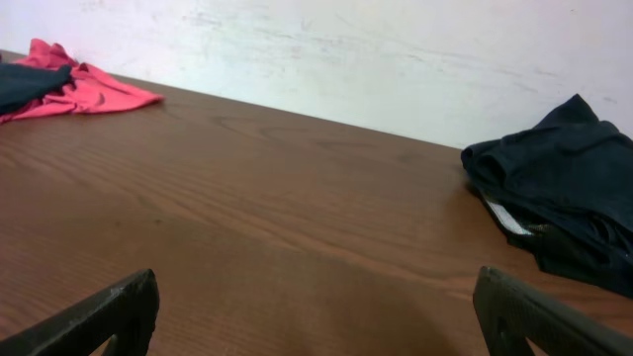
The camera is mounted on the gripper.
Query: what's the real distance pixel (480,289) to the white wall at (376,49)
Result: 52 centimeters
Query: what's the real distance pixel (413,209) to pixel (85,195)
Result: 39 centimeters
Query: what's the real distance pixel (203,326) to pixel (268,72)
Result: 49 centimeters
Query: what's the real distance pixel (381,76) to pixel (413,231)
Result: 30 centimeters
Query: Along the viewing direction, how far away is the white wall at (376,49)?
Result: 54 centimeters
